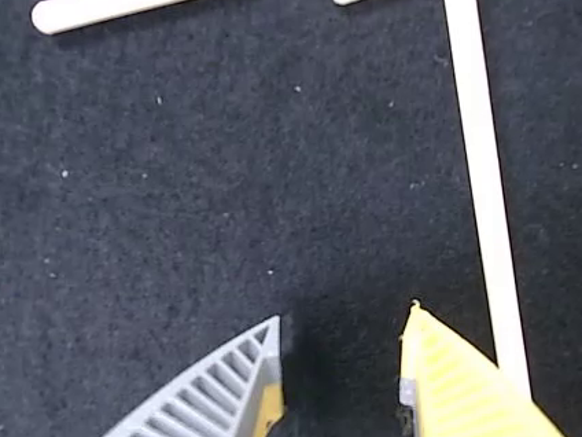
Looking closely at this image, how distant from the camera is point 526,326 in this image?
4.78 inches

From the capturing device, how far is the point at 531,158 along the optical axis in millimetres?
119

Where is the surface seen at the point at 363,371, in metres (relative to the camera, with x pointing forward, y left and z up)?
(0.125, -0.015, -0.031)

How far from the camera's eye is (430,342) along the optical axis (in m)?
0.107

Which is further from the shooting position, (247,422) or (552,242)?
(552,242)

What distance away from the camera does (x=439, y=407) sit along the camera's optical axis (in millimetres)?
91

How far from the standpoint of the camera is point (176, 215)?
126 millimetres

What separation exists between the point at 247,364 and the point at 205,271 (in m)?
0.027

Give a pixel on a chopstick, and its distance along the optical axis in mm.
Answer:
(483, 179), 118 mm

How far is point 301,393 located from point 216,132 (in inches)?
2.17

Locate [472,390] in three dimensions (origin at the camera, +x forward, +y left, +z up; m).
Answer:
(0.094, -0.028, -0.026)

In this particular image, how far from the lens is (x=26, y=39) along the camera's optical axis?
0.127 m

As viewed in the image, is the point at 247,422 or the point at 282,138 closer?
the point at 247,422

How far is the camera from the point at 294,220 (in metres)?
0.124

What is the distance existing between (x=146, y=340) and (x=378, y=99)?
0.220 feet

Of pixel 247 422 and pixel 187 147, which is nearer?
pixel 247 422

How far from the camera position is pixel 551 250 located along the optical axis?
120 millimetres
